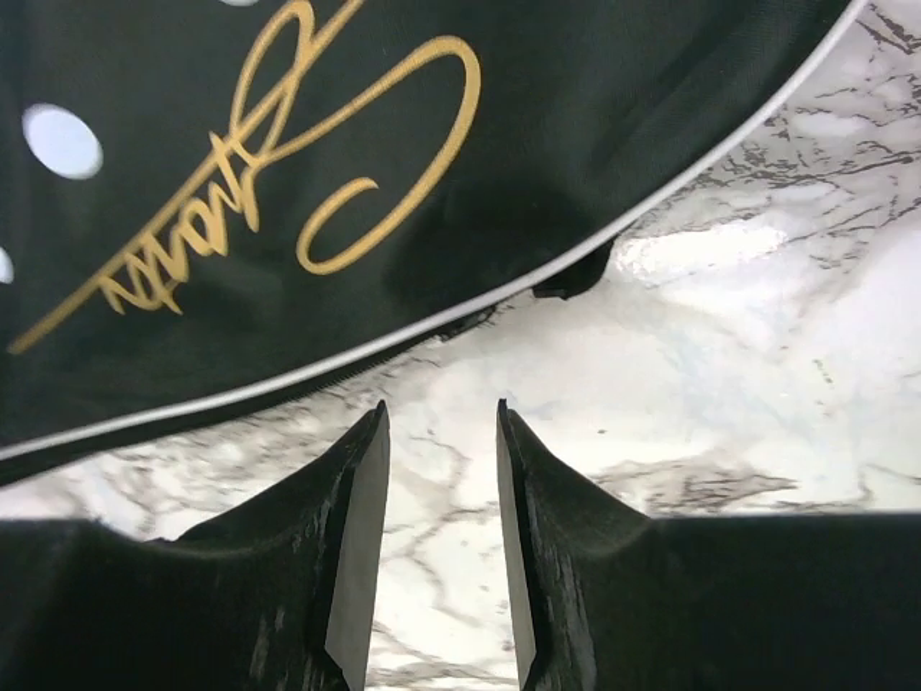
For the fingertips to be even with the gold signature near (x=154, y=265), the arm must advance 4cm.
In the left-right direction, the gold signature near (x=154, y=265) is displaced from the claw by 8cm to the left.
